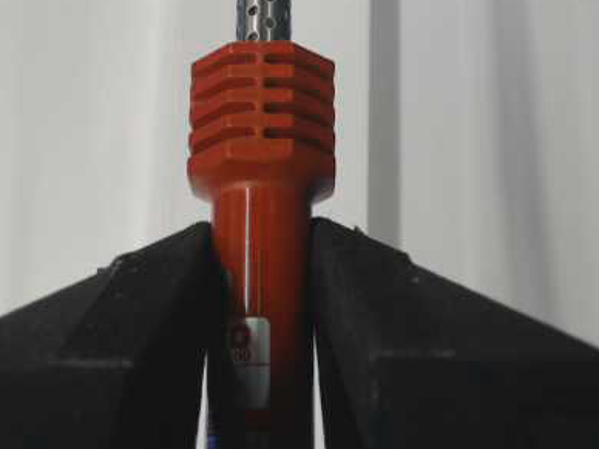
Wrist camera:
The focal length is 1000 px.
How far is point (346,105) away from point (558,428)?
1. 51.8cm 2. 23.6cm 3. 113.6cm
2
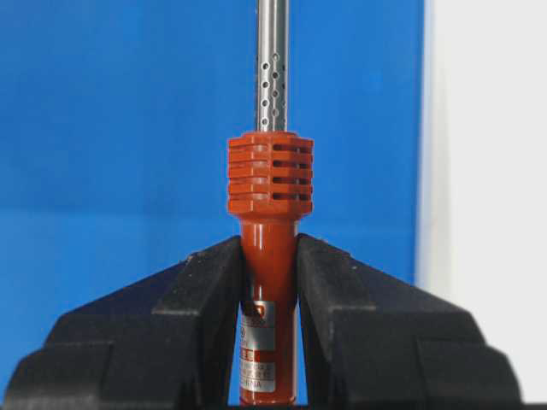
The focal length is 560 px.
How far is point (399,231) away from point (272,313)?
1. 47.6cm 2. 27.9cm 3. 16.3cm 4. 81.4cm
3
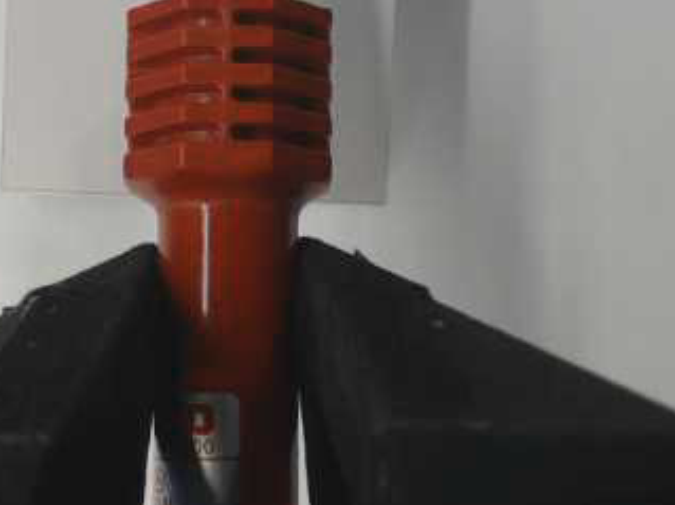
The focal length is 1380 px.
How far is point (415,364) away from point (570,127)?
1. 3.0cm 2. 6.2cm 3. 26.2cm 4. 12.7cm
4
